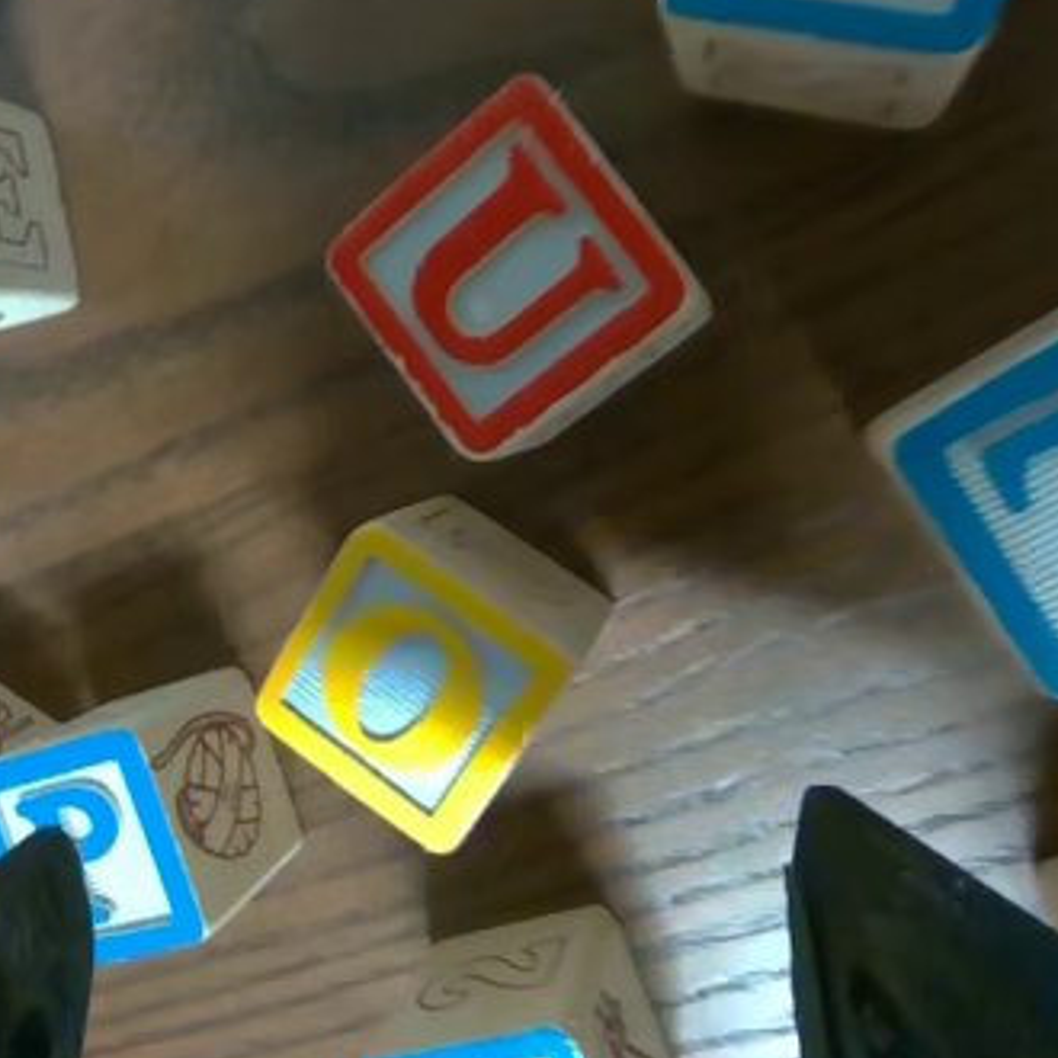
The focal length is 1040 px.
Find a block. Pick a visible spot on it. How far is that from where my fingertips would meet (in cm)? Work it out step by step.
Where the fingertips would meet: at (407, 906), depth ≈ 9.5 cm
Block: at (517, 283), depth ≈ 10.9 cm
Ahead = object depth - fingertip depth = 10.9 - 9.5 = 1.4 cm
Right of the fingertips ≈ 1.2 cm
Down from the fingertips ≈ -6.0 cm
Distance = √(ahead² + right² + down²) = √(1.4² + 1.2² + (-6.0)²) = 6.3 cm
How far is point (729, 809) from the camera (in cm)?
13.9
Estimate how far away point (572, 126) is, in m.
0.106
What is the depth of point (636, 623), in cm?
14.0
